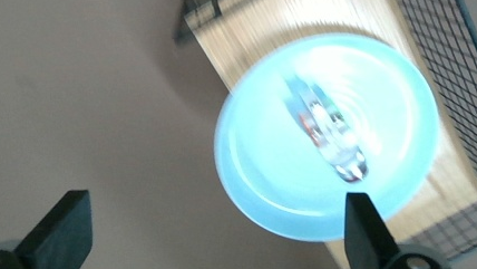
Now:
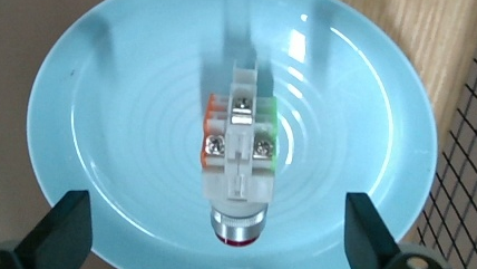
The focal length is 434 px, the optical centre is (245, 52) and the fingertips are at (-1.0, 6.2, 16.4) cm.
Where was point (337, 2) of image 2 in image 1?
[325, 35]
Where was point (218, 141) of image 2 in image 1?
[315, 129]
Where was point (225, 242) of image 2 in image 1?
[353, 181]
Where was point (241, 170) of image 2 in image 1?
[334, 134]
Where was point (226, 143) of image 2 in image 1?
[319, 126]
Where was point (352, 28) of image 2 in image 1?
[339, 42]
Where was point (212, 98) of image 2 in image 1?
[300, 115]
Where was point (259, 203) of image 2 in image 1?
[353, 147]
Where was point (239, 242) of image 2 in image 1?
[358, 175]
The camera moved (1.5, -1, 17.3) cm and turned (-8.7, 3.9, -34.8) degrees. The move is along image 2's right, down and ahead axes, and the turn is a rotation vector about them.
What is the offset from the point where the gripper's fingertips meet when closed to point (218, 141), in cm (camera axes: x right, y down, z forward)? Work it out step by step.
Same point in image 1: (315, 129)
Lens distortion: small
With the camera's turn undone = (315, 129) rotated by (8.7, -3.9, 34.8) degrees = (250, 83)
Parallax in y = 83 − 141 = -58 px
Pixels from centre = 83 − 52 = 31 px
Depth = (focal length × move down − pixels from centre × move ahead) / parallax = (434 × (-1) − 31 × 17.3) / (-58) = (-434 − 536.3) / (-58) = -970.3 / (-58) = 16.7 cm
Right of the camera = (x − centre x) × depth / focal length = (218 − 245) × 16.7 / 434 = -1.0 cm
Down from the camera = (y − centre y) × depth / focal length = (141 − 52) × 16.7 / 434 = 3.4 cm
From the fingertips = (right, down, depth) − fingertips = (-1.0, 3.4, 16.7) − (-1.0, 6.2, 16.4) = (0.0, -2.8, 0.3) cm
Between the fingers? no
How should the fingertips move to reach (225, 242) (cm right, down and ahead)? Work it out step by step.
Same point in image 1: (353, 181)
Lens distortion: small
With the camera's turn undone = (353, 181) rotated by (8.7, -3.9, 34.8) degrees = (251, 143)
Parallax in y = 143 − 242 = -99 px
Pixels from centre = 143 − 52 = 91 px
Depth = (focal length × move down − pixels from centre × move ahead) / parallax = (434 × (-1) − 91 × 17.3) / (-99) = (-434 − 1574.3) / (-99) = -2008.3 / (-99) = 20.3 cm
Right of the camera = (x − centre x) × depth / focal length = (225 − 245) × 20.3 / 434 = -0.9 cm
Down from the camera = (y − centre y) × depth / focal length = (242 − 52) × 20.3 / 434 = 8.9 cm
From the fingertips = (right, down, depth) − fingertips = (-0.9, 8.9, 20.3) − (-1.0, 6.2, 16.4) = (0.1, 2.7, 3.9) cm
Between the fingers? no
